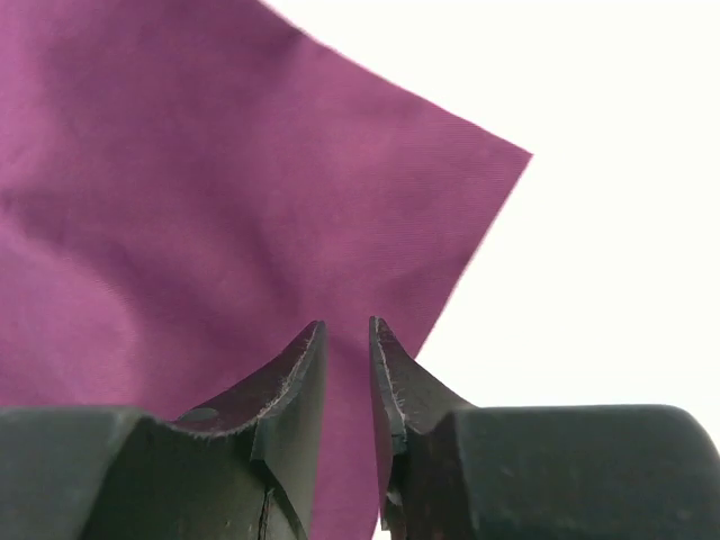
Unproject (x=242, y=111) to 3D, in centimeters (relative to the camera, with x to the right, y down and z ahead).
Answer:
(-4.6, -6.1, 16.9)

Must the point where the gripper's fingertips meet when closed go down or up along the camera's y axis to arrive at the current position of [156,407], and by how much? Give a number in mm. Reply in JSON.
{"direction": "down", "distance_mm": 37}

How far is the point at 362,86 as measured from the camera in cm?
16.5

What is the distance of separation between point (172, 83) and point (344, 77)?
2.60 inches

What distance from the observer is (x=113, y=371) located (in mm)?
185

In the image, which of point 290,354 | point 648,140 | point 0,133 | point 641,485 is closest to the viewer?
point 641,485

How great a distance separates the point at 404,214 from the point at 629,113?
0.281 ft

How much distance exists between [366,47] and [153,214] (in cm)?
10.5

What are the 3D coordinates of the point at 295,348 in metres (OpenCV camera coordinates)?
(-0.017, 0.019, 0.116)

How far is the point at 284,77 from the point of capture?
166 millimetres

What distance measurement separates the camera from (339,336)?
0.578ft

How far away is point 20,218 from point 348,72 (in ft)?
0.48

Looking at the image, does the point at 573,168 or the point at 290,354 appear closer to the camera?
the point at 290,354

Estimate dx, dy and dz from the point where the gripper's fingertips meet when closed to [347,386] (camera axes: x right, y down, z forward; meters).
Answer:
(-0.001, 0.026, 0.029)

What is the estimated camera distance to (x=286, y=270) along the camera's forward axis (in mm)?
175

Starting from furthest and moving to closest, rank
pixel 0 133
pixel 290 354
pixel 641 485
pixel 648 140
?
pixel 0 133 > pixel 648 140 > pixel 290 354 > pixel 641 485

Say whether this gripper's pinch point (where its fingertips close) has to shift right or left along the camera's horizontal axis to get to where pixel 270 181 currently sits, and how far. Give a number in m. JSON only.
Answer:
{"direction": "left", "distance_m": 0.030}

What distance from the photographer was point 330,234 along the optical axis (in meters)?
0.17

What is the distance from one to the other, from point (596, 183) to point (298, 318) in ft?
0.41

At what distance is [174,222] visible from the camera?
0.17 meters

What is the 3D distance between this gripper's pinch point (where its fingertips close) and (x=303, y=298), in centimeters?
3.4

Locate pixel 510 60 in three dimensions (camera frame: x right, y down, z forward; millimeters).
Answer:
(53, -76, 157)

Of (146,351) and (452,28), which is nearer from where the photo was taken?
(452,28)

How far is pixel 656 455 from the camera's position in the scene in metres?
0.03

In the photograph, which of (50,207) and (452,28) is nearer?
(452,28)

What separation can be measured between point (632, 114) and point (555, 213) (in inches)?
1.64

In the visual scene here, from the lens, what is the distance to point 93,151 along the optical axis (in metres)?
0.17
